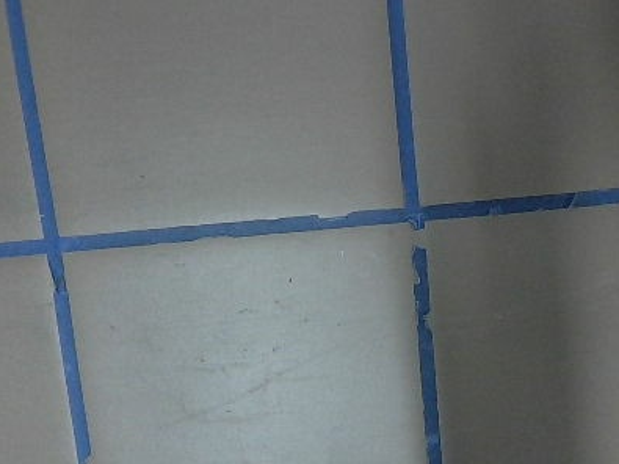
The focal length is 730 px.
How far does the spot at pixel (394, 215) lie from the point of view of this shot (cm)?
47

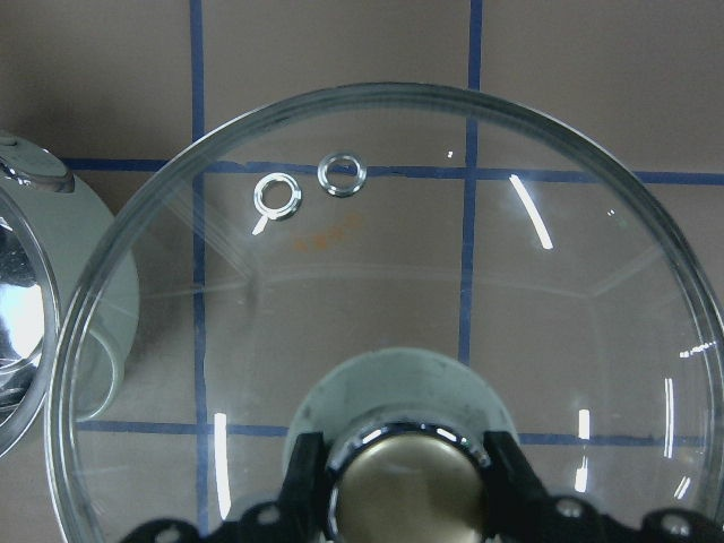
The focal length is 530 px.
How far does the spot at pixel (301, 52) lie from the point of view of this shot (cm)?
44

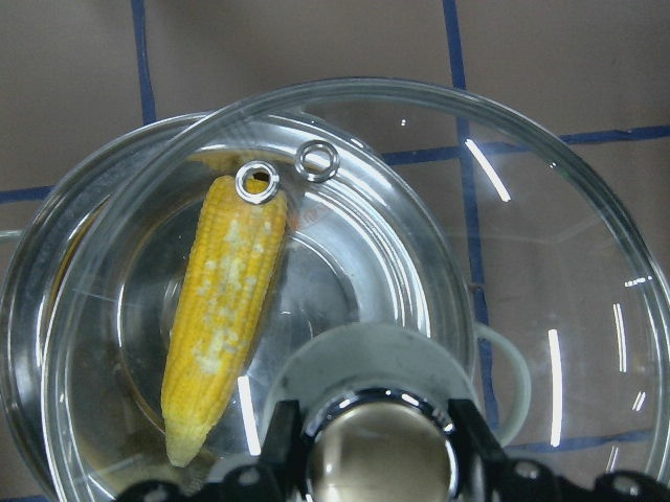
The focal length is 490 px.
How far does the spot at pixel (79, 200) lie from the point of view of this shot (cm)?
24

